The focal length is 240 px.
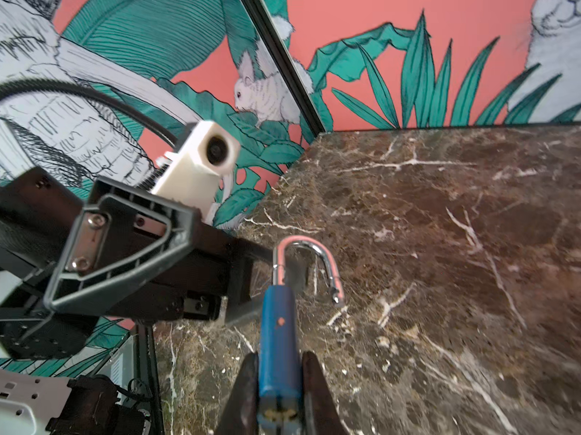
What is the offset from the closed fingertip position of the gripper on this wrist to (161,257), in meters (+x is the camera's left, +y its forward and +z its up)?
(0.045, 0.001, 0.038)

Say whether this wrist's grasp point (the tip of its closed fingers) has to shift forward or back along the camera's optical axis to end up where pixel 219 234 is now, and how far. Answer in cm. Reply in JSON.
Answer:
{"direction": "forward", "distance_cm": 9.9}

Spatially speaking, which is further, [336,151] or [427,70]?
[336,151]

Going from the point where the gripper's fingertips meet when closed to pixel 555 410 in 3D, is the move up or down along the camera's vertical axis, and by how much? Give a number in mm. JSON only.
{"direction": "down", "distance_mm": 92}

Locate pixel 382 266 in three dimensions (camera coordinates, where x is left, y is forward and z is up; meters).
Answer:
(-0.134, 0.369, -0.069)

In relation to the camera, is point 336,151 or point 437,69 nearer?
point 437,69

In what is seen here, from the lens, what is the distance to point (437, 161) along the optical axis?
445 mm

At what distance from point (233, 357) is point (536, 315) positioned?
0.393 m

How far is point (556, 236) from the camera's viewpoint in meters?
0.282

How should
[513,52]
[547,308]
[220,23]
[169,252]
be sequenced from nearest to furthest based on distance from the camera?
[169,252], [547,308], [513,52], [220,23]

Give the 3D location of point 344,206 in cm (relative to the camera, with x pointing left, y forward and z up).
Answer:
(-10.6, 50.2, 2.0)

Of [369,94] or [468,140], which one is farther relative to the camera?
[369,94]

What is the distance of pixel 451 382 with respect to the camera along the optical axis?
0.246 metres

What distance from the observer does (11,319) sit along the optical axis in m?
0.176

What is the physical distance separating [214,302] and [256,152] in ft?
1.941

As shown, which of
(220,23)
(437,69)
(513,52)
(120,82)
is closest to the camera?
(513,52)

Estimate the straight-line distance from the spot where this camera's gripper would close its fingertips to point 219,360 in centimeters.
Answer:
38.8

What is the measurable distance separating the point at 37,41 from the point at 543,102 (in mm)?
861

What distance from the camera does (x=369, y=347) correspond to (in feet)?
1.001

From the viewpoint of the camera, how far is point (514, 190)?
0.340 metres

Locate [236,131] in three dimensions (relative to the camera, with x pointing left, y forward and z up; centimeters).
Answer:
(15.4, 68.5, 22.5)

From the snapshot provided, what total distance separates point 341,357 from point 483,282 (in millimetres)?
185

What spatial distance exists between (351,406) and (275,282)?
0.259m

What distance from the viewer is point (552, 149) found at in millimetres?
349

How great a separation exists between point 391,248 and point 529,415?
0.680 feet

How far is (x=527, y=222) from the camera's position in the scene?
30.6cm

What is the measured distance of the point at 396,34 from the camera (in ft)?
1.539
